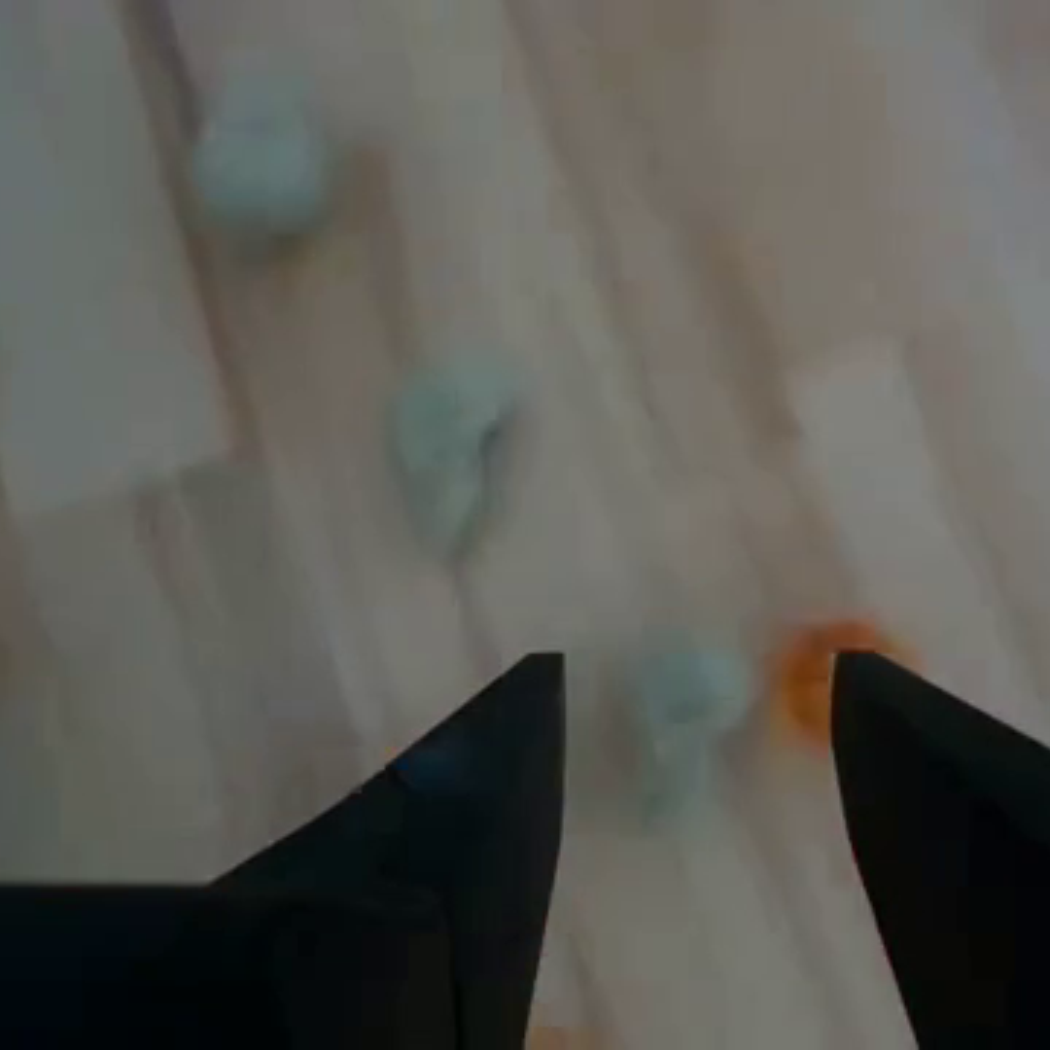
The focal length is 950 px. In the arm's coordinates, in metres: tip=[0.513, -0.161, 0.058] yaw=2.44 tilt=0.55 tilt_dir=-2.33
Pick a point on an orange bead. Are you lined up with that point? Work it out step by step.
Orange bead: at (806, 666)
Spot straight below the gripper: (657, 698)
Offset right in the picture: about 0.025 m
Offset up in the picture: about 0.006 m
Picture right, in the arm's axes = (cos(yaw), sin(yaw)) = (cos(2.44), sin(2.44)) = (-0.764, 0.645)
Picture up, in the arm's axes = (-sin(yaw), cos(yaw)) = (-0.645, -0.764)
Move = offset right * picture right + offset up * picture up = 0.025 * (-0.764, 0.645) + 0.006 * (-0.645, -0.764) = (-0.023, 0.012) m
Target = tip + move = (0.513, -0.161) + (-0.023, 0.012) = (0.490, -0.149) m
Length of the move = sqrt((-0.023)^2 + 0.012^2) = 0.026 m
Lined up (within 0.02 m)? 0.026 >= 0.02, so no
